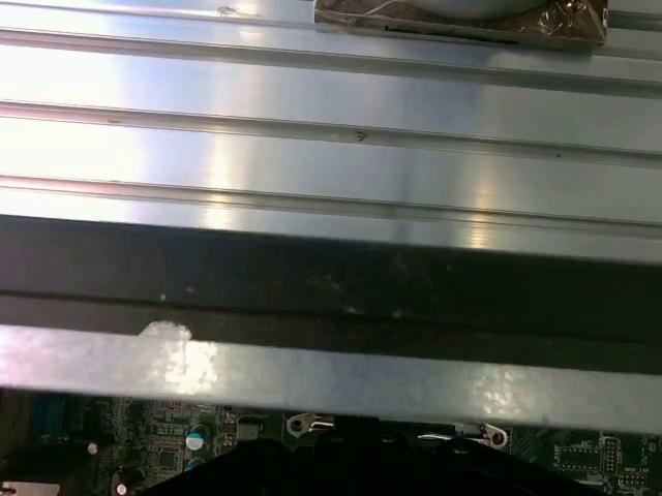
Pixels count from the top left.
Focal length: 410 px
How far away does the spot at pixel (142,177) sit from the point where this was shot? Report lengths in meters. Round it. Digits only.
0.23

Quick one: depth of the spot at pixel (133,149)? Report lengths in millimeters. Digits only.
227

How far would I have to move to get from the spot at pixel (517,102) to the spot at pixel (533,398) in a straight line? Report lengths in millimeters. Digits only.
228

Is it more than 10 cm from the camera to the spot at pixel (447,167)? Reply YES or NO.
YES

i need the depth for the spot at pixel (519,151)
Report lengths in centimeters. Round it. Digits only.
23

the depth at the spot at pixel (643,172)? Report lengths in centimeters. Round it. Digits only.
23

